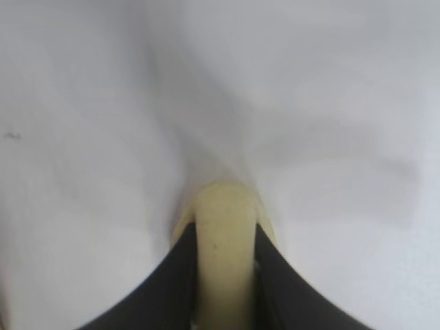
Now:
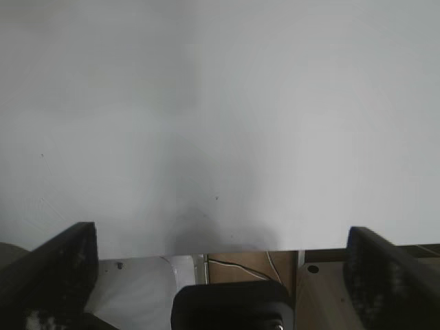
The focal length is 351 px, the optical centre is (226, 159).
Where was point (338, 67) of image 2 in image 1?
out of view
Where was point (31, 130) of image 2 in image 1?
out of view
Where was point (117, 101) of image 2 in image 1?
out of view
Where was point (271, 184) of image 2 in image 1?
out of view
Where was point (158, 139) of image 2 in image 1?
out of view
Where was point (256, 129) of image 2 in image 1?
out of view
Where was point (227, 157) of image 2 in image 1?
out of view
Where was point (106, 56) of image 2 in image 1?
out of view
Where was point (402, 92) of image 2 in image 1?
out of view
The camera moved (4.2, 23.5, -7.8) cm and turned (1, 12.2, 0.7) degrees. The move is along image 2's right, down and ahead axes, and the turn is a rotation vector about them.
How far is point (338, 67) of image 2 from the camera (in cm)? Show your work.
Match in image 1: out of view, so can't triangulate
Depth by eye ≈ 28.0 cm
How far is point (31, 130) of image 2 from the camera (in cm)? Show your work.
Match in image 1: out of view, so can't triangulate
Depth by eye ≈ 28.4 cm
